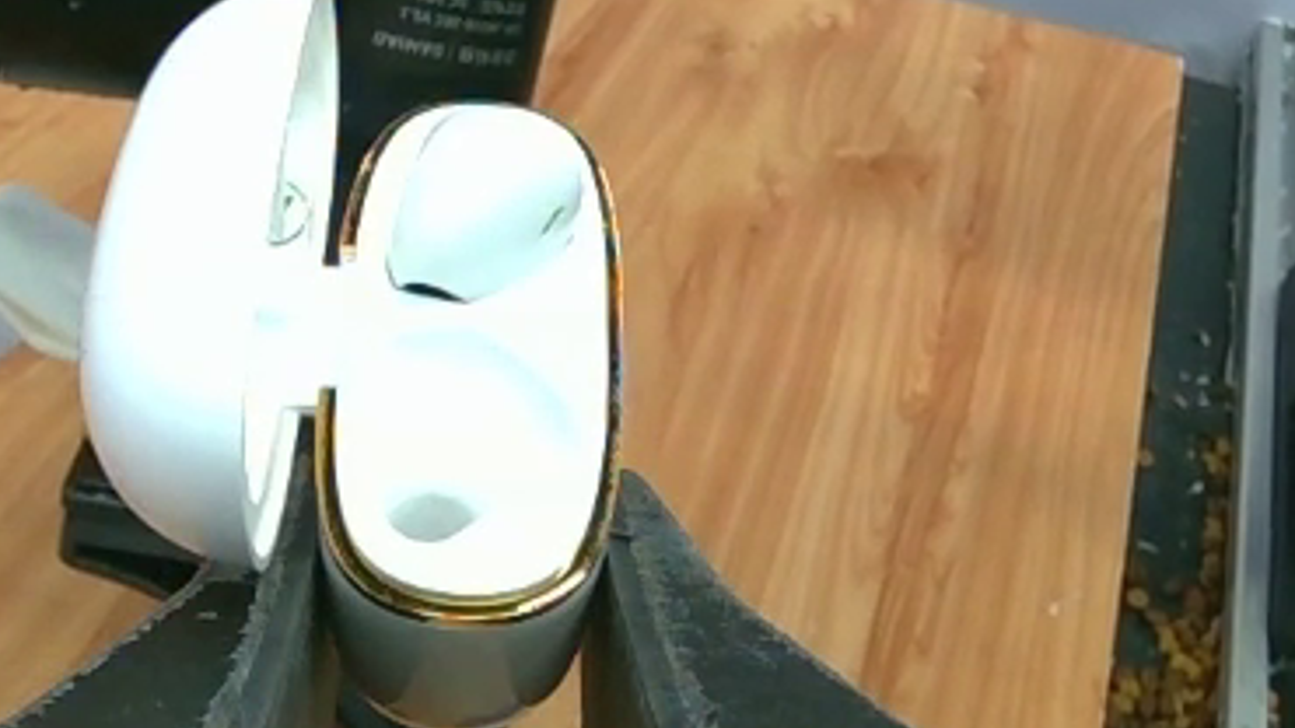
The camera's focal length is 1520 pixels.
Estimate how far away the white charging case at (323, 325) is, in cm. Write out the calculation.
Actual span ~ 4.2 cm
Endpoints: (110, 193), (613, 504)
Span in the image = sqrt((613 - 110)**2 + (504 - 193)**2) = 591 px
Depth = focal length * actual span / span in the image = 1520 * 4.2 / 591 = 10.8 cm
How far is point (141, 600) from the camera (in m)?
0.439
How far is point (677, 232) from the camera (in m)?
0.586
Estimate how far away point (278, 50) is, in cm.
11.6
